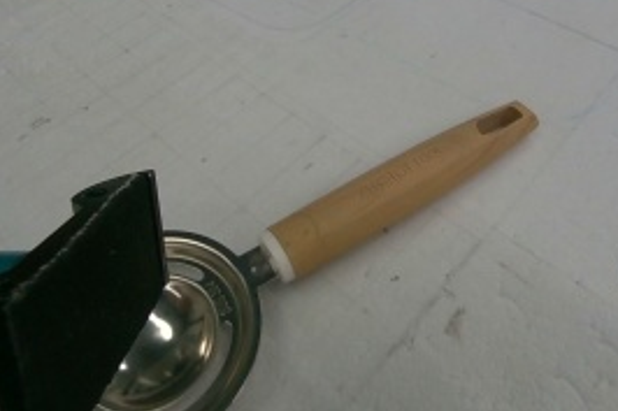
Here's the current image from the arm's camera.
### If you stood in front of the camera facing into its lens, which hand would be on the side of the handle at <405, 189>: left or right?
left

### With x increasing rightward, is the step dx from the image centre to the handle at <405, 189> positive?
yes

